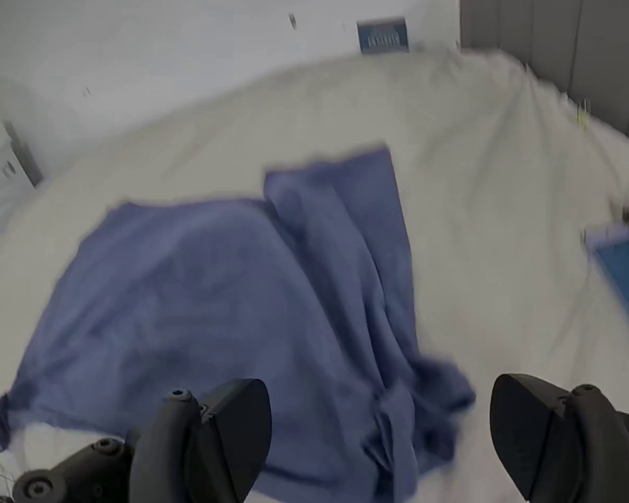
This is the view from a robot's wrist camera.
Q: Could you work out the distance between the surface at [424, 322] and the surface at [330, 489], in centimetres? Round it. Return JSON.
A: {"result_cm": 15}
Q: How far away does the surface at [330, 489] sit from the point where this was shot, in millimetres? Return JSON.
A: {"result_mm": 169}
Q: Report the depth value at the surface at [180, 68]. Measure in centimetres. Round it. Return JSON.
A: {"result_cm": 98}
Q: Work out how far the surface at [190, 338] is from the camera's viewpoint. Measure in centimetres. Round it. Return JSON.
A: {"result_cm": 29}
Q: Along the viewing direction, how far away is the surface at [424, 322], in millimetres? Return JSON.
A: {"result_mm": 236}
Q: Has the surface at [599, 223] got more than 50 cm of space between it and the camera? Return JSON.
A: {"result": false}
